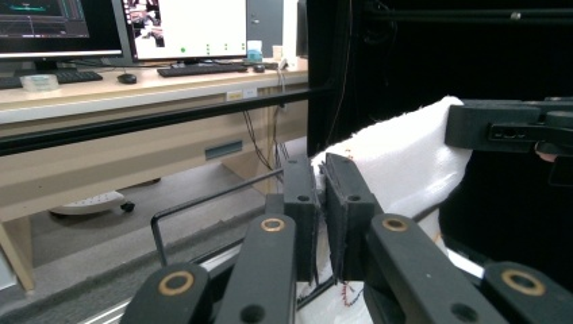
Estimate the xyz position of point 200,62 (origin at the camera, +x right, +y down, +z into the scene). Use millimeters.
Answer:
(-478, -552, 1622)

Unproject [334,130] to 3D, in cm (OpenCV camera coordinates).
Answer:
(23.4, -15.8, 144.6)

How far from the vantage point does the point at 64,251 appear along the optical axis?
135.7cm

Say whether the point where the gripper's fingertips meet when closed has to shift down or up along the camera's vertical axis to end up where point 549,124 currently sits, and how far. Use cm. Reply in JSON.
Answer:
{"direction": "up", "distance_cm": 2.7}

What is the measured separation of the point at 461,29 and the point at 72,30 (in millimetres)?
1577

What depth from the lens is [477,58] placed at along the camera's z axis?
1035 mm

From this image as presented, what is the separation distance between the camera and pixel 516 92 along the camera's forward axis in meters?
0.971

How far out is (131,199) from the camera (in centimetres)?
174.0

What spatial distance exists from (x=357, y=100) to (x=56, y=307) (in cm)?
153.0

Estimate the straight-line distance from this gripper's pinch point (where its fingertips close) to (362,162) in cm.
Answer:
3.9

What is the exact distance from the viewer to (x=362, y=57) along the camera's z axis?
4.462 ft

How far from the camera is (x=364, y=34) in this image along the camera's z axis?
1.315m

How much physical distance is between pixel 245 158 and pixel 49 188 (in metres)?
1.001

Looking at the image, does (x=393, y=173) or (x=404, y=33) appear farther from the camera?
(x=404, y=33)

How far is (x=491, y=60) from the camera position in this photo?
1003 millimetres

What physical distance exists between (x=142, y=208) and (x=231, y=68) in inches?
36.78

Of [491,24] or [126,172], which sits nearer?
[491,24]

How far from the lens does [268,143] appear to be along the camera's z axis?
5.479ft

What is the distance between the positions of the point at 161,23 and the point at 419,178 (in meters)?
1.581

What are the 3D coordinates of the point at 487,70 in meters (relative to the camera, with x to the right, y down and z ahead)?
(0.703, -0.322, 1.022)

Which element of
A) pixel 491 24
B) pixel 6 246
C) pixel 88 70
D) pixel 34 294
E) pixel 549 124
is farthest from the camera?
pixel 88 70

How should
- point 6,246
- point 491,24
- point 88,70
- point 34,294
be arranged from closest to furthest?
point 491,24 → point 6,246 → point 34,294 → point 88,70

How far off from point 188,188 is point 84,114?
90.2 centimetres

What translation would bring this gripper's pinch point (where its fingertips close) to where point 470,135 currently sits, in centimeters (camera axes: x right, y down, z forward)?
(9.0, -2.2, 4.5)

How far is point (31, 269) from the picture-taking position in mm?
1226

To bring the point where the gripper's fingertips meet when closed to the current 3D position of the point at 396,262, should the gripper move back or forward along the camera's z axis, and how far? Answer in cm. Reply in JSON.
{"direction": "back", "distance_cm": 6.7}

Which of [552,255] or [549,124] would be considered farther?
[552,255]
